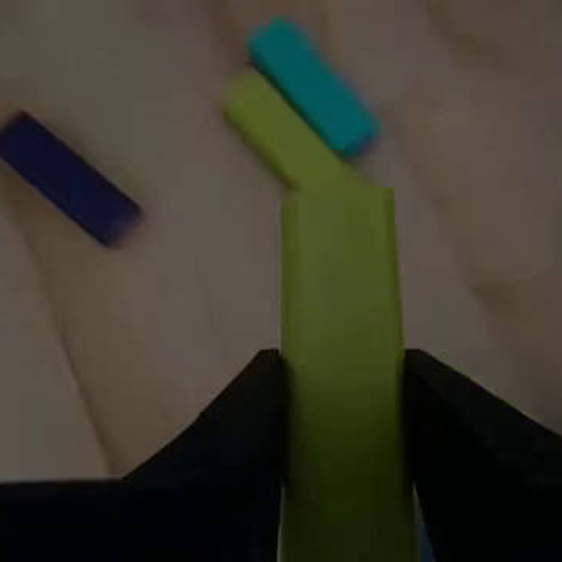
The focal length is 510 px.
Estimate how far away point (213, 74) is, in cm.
25.3
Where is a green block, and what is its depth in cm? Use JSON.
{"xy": [348, 492], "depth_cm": 8.8}
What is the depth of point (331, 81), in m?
0.235
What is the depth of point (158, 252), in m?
0.240
